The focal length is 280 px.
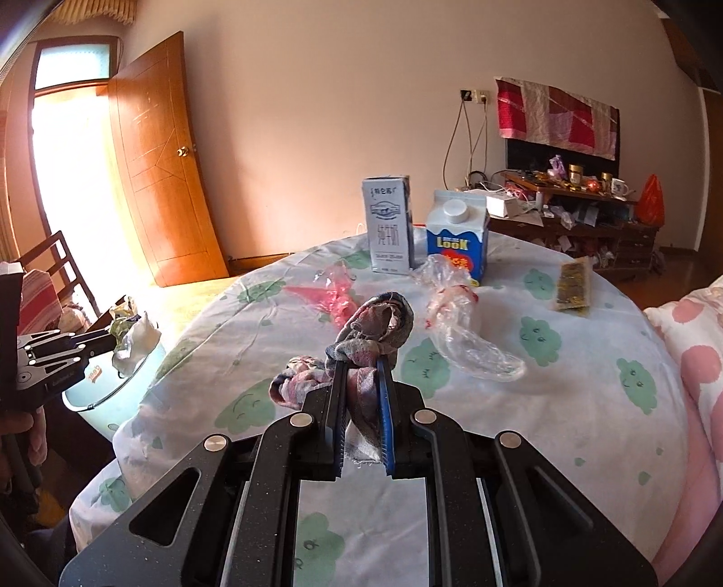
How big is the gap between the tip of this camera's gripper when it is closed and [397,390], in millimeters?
41

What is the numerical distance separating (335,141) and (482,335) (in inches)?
60.80

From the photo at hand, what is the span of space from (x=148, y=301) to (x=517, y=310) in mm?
2391

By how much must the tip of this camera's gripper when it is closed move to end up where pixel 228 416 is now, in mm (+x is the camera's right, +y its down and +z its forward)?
(-109, 64, 72)

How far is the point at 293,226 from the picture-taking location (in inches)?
69.43

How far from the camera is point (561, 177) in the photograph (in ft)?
3.658

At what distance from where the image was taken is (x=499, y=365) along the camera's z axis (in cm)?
19.5

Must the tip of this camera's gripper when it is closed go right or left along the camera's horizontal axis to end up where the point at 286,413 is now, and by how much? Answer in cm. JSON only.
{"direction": "left", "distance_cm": 5.7}

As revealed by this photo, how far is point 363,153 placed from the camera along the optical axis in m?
1.478

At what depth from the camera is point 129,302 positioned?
260 millimetres

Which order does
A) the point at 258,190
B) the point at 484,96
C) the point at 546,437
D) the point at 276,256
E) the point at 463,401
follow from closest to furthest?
1. the point at 546,437
2. the point at 463,401
3. the point at 484,96
4. the point at 258,190
5. the point at 276,256

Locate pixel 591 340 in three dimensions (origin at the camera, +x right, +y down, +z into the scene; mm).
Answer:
(233, 44, 203)

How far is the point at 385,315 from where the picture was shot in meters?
0.131

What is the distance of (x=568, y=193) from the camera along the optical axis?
1014 millimetres

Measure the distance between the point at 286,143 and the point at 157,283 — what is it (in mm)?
1592

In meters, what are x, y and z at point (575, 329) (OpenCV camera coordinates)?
(0.223, 0.034, 0.221)

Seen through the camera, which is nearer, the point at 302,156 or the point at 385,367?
the point at 385,367

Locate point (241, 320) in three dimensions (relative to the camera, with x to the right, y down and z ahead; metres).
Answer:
(-0.138, 0.029, 0.313)

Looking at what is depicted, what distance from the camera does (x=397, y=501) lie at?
0.134 metres

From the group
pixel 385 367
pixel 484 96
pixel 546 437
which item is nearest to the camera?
pixel 385 367

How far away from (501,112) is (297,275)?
4.741 feet

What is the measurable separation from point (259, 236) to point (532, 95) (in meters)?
1.950

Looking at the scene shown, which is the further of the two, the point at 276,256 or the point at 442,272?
the point at 276,256

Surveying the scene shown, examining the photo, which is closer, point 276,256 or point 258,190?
point 258,190

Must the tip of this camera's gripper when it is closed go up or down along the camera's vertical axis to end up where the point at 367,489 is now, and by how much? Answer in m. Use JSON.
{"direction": "down", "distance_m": 0.085}

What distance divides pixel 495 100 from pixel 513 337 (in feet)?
5.410

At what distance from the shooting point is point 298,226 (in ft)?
5.779
